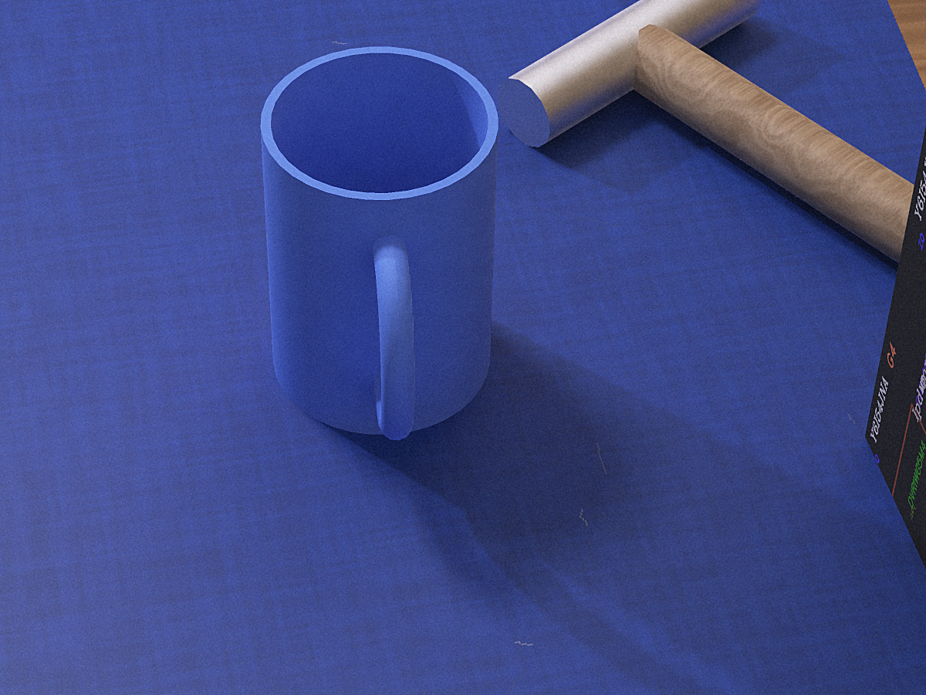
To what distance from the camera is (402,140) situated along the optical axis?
2.535ft

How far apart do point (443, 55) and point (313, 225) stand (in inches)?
8.16

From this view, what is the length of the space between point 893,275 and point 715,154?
3.26 inches

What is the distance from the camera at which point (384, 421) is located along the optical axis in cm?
71.9

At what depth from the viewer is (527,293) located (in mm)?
818

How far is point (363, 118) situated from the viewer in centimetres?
76.6

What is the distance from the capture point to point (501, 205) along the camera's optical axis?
0.848 meters

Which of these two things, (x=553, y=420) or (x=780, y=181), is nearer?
(x=553, y=420)

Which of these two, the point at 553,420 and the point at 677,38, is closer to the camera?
the point at 553,420

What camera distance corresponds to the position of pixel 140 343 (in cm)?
79.8

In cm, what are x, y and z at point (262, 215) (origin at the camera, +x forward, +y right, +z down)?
(84.3, -6.9, -4.5)

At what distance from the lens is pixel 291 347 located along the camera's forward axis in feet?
2.501

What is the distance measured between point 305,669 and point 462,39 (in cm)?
29.6

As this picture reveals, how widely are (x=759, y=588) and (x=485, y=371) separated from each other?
0.387ft

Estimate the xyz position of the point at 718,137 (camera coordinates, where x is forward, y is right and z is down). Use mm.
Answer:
(858, 90, -74)

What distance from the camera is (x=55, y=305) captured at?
0.810 metres

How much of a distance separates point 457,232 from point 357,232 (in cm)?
3.1

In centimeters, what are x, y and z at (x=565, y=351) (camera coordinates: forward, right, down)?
(79.9, 3.3, 0.1)

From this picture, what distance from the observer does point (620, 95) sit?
879mm

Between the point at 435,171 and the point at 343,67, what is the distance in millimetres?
49
